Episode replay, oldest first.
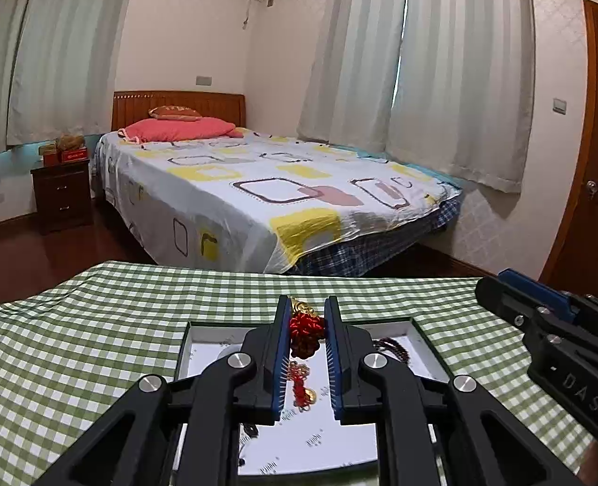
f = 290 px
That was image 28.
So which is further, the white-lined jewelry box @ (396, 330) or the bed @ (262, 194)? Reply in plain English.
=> Between the white-lined jewelry box @ (396, 330) and the bed @ (262, 194), the object deeper in the scene is the bed.
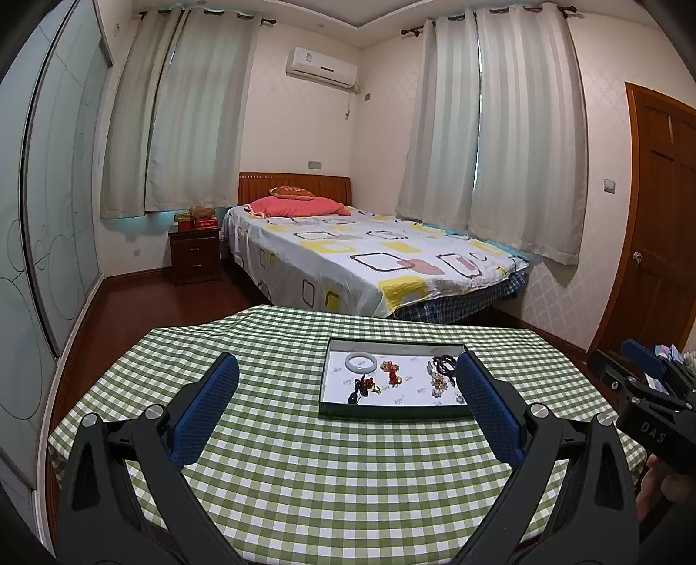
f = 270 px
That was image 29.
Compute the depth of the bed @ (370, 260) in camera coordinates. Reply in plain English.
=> The z-distance from the camera to the bed @ (370, 260) is 1.074 m.
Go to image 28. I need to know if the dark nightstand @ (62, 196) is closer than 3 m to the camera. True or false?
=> True
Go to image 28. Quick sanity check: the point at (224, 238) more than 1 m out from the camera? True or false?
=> False
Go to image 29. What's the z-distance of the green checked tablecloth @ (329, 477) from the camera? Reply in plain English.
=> The green checked tablecloth @ (329, 477) sits 0.298 m from the camera.
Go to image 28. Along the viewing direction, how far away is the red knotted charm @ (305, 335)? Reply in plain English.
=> The depth at the red knotted charm @ (305, 335) is 0.110 m.
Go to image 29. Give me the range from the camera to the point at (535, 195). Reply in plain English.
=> The point at (535, 195) lies at roughly 1.440 m from the camera.
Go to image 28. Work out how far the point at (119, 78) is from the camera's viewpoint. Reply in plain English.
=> The distance between the camera and the point at (119, 78) comes out to 1.729 m.
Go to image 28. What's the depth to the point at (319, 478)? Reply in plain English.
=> The distance between the lens and the point at (319, 478) is 0.209 m.
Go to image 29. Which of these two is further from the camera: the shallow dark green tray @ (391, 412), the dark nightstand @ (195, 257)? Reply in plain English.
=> When the shallow dark green tray @ (391, 412) and the dark nightstand @ (195, 257) are compared by camera distance, the farther is the dark nightstand.
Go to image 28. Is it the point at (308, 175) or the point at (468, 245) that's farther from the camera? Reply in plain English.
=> In terms of distance to the camera, between the point at (308, 175) and the point at (468, 245) the larger belongs to the point at (468, 245).
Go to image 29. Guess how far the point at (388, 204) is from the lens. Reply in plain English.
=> Measured from the camera, the point at (388, 204) is 2.716 m away.
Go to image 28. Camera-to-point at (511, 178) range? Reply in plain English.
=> The point at (511, 178) appears at a camera distance of 1.272 m.
